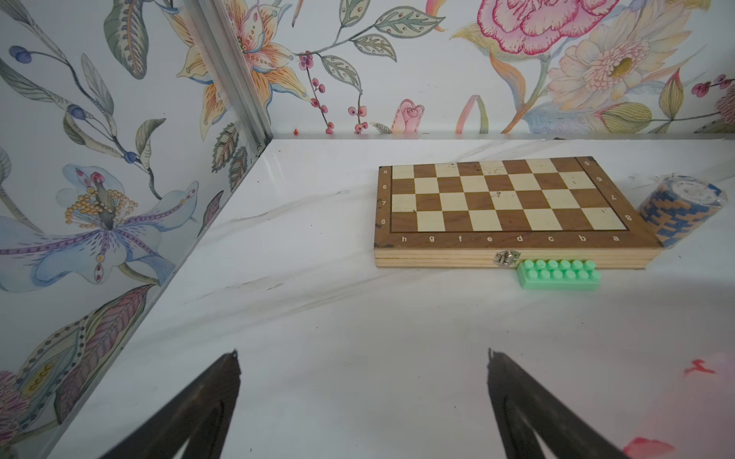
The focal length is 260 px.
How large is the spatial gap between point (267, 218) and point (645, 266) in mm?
381

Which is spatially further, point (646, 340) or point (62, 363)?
point (62, 363)

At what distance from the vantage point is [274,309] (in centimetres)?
24.4

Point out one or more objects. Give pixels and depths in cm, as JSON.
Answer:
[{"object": "folded chessboard", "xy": [505, 199], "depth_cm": 25.7}, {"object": "green brick", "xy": [558, 274], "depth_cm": 21.5}]

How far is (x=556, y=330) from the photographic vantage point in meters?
0.20

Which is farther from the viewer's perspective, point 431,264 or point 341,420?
point 431,264

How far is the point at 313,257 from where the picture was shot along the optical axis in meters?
0.28

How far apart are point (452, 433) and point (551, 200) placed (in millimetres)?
210

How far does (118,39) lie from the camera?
0.28 m

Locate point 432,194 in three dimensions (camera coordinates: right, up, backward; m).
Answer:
(0.072, 0.029, -0.273)

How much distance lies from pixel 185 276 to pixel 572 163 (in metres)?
0.44

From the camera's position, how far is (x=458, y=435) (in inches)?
6.71

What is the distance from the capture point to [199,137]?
0.38 m

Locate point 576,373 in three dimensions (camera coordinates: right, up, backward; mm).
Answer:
(152, -101, -184)

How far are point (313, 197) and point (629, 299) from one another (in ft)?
1.06

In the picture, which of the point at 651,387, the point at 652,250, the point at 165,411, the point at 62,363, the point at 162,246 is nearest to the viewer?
the point at 165,411

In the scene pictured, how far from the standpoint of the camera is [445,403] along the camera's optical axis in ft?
0.60

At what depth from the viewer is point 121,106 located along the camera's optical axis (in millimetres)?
285
